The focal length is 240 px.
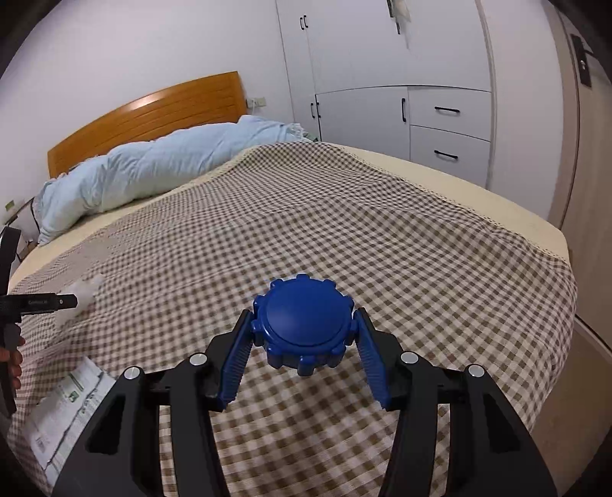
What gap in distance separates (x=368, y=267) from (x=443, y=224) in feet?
0.42

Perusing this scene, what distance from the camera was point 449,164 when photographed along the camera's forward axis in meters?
0.84

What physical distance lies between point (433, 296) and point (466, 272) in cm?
6.0

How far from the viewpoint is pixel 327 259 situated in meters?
0.27

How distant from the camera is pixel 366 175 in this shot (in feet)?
1.53

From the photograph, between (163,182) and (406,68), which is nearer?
(163,182)

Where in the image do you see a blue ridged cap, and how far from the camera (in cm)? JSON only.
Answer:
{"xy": [303, 325], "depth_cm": 10.2}

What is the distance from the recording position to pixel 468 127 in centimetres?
66.9

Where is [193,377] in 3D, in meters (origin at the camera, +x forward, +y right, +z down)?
(0.064, -0.036, 0.041)

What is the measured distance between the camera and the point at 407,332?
0.570 feet

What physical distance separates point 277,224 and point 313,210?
0.196 ft

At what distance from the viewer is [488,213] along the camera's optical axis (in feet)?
0.99

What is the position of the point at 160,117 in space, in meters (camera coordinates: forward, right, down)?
(1.300, -1.079, -1.020)

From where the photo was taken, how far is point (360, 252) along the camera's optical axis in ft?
0.89

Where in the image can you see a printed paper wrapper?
[64, 409]

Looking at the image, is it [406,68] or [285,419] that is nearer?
[285,419]

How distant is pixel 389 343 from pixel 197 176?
0.76 metres

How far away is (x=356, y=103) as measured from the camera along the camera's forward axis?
3.813 feet

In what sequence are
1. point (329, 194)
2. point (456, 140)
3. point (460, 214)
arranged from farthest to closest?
point (456, 140) → point (329, 194) → point (460, 214)
